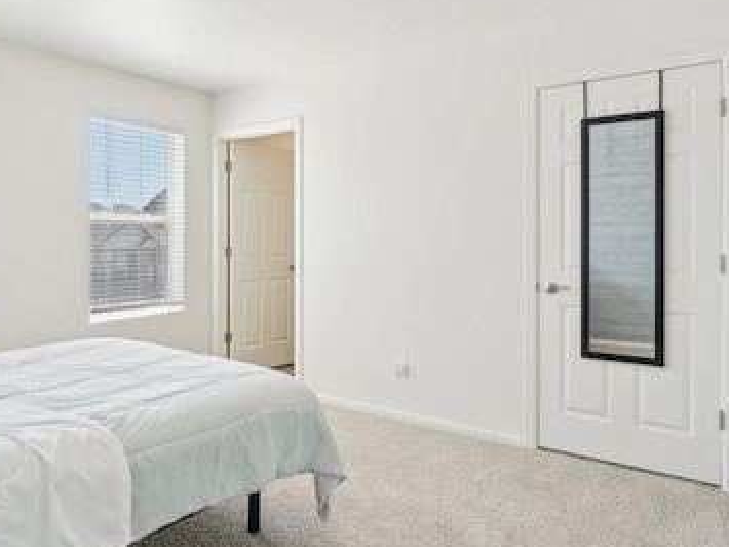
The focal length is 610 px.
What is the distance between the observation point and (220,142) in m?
5.02

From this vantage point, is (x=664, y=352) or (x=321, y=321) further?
(x=321, y=321)

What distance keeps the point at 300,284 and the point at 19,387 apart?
2.63m

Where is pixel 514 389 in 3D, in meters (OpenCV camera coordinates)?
(0.85, 0.67, 3.80)

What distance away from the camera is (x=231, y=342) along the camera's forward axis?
517cm

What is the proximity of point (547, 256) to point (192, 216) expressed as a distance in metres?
2.75

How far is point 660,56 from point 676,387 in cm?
167

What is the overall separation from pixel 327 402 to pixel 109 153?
2.43 m

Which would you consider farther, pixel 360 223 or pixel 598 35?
pixel 360 223

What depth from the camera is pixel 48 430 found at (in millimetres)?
1649

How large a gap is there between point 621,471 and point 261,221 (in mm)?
3348

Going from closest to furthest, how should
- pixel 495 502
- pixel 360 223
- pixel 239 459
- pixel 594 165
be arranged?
pixel 239 459
pixel 495 502
pixel 594 165
pixel 360 223

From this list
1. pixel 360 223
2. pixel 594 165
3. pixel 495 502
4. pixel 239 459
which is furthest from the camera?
pixel 360 223

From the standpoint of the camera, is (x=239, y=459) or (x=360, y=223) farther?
(x=360, y=223)

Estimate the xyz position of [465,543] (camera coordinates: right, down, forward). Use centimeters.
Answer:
(37, 105, 254)

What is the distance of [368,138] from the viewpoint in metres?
4.23

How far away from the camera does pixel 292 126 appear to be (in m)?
4.59

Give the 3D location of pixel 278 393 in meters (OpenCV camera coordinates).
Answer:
(-0.35, 0.46, 2.35)

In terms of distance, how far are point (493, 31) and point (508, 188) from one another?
940 millimetres

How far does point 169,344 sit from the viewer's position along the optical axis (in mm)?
4667

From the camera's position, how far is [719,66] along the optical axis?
3.18 meters

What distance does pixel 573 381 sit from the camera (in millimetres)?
3635

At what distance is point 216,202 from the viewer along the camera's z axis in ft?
16.5
